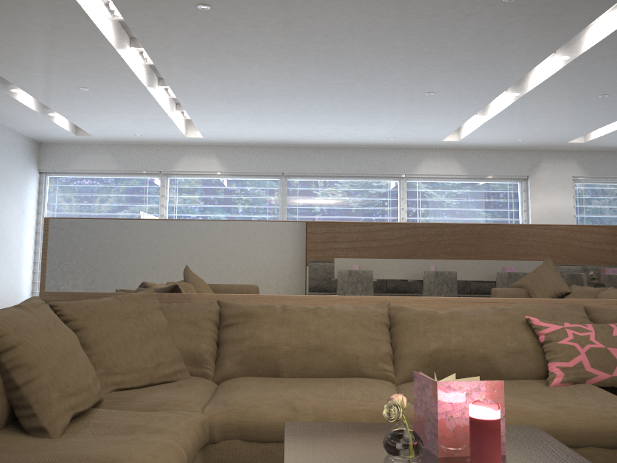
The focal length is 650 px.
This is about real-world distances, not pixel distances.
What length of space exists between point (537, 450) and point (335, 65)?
4.38 metres

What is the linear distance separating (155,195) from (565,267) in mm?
7397

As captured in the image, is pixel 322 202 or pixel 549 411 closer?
pixel 549 411

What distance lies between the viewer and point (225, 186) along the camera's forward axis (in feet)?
30.8

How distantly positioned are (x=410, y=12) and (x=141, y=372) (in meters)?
3.10

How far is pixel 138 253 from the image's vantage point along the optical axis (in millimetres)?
2843

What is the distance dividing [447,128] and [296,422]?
6795mm

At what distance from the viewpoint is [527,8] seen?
13.8 feet

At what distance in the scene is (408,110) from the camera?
709cm

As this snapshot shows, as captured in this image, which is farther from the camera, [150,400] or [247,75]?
[247,75]

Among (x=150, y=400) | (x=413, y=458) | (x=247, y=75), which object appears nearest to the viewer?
(x=413, y=458)

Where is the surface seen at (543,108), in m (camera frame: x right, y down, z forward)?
(2.52, -1.32, 6.99)

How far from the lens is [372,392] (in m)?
2.22

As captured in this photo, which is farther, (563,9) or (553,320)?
(563,9)

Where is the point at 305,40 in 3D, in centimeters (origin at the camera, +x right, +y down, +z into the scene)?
(-2, -145, 486)

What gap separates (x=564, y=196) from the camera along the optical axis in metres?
9.49

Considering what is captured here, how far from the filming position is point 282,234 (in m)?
2.87

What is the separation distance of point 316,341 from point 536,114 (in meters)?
5.66

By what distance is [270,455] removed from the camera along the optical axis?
1982mm

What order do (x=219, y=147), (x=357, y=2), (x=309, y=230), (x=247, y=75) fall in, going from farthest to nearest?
(x=219, y=147) > (x=247, y=75) > (x=357, y=2) > (x=309, y=230)

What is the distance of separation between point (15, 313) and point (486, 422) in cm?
124

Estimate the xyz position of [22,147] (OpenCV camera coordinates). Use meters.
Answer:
(-3.89, -1.13, 8.67)

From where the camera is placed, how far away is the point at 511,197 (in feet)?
31.6
